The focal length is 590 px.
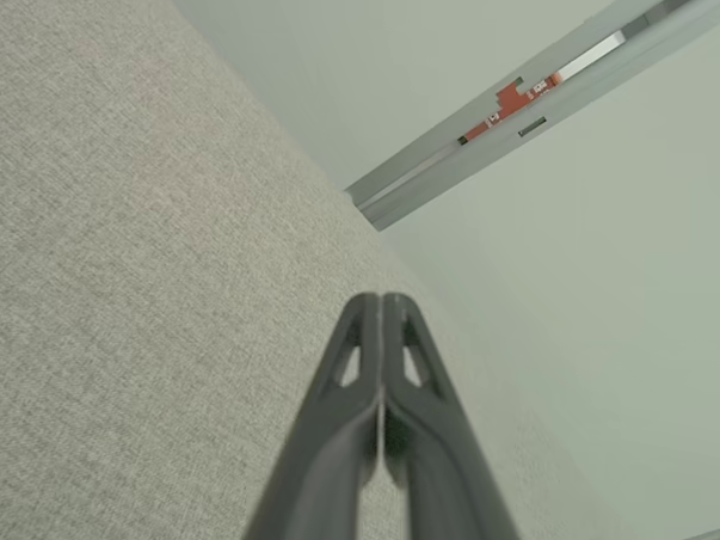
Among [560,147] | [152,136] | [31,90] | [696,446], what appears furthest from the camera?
[696,446]

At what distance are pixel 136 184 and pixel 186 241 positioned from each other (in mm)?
32

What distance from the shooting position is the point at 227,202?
0.303m

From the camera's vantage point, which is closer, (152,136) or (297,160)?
(152,136)

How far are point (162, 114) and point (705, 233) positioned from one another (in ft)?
2.392

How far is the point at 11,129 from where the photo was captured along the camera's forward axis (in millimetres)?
216

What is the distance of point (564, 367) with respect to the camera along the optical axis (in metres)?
0.915

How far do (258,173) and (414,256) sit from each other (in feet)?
1.639

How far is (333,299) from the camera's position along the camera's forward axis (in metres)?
0.340

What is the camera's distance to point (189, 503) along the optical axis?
0.198m

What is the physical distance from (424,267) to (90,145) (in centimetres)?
62.6

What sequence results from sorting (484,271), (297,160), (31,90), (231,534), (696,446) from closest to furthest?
(231,534), (31,90), (297,160), (484,271), (696,446)

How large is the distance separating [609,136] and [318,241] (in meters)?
0.498

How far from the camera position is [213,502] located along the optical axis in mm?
205

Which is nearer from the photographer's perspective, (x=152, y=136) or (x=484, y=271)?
(x=152, y=136)

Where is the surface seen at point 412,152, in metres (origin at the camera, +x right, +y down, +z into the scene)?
(0.069, -0.151, 0.746)

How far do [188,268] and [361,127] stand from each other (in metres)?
0.518

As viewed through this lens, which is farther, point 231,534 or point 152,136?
point 152,136

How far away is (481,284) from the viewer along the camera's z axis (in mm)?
843

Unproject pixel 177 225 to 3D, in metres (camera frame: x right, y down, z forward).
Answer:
(-0.081, -0.020, 0.262)

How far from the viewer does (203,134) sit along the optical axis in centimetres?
32.1

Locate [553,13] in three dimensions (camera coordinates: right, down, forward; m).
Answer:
(0.214, -0.282, 0.639)

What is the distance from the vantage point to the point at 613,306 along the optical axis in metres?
0.844
